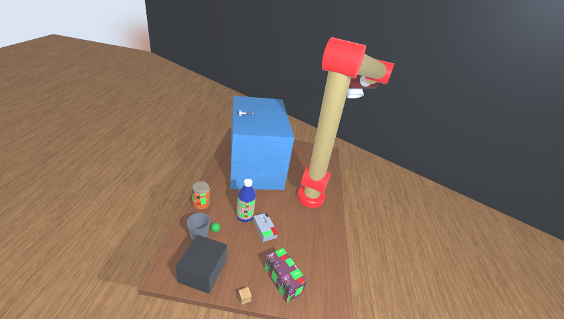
The photo places the bottle seen at (246, 201) at a depth of 41 inches.
The jar seen at (200, 195) and the point at (384, 315) differ in depth, and the closer of them is the jar seen at (200, 195).
Given the point at (457, 272) and the point at (360, 204), the farther one from the lens is the point at (360, 204).
The photo places the box seen at (284, 274) at a depth of 34 inches.
Given the point at (280, 280) and the point at (291, 250), the farther one from the lens is the point at (291, 250).
